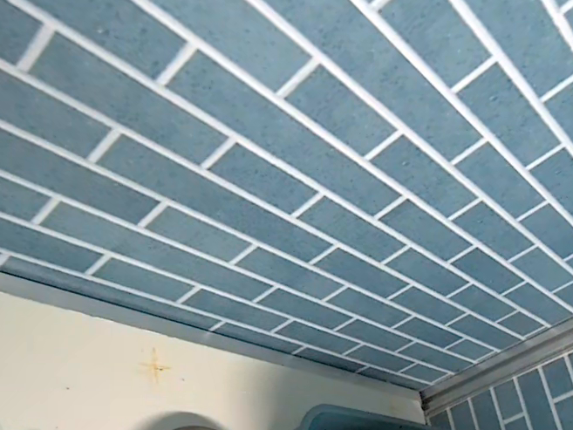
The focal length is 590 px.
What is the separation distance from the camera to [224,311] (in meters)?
0.619

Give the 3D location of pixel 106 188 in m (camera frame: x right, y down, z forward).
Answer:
(-0.127, -0.013, 0.457)

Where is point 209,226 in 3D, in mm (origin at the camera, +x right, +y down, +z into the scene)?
(-61, 13, 506)

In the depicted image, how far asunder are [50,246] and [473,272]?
16.25 inches

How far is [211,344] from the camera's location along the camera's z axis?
0.630 meters

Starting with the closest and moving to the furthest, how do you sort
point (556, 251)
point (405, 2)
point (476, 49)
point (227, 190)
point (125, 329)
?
point (405, 2) < point (476, 49) < point (227, 190) < point (125, 329) < point (556, 251)

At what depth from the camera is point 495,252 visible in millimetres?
602

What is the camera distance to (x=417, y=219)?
0.536 meters

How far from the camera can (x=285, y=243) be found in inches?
21.16

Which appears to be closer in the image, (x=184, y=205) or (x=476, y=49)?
(x=476, y=49)

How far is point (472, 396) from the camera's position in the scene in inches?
33.54

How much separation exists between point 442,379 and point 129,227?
1.876 feet

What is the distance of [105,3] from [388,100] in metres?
0.185

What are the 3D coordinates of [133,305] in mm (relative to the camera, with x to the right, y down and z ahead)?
(-143, 86, 584)

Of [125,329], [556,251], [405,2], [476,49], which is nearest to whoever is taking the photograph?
[405,2]

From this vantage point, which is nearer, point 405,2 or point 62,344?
point 405,2

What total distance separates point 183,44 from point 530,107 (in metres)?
0.255

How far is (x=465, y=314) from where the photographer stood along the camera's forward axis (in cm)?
70.6

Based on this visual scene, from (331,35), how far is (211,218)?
7.20 inches

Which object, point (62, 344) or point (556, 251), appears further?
point (556, 251)

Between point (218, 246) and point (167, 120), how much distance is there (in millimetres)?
141

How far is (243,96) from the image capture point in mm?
407

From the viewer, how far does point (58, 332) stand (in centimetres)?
50.0
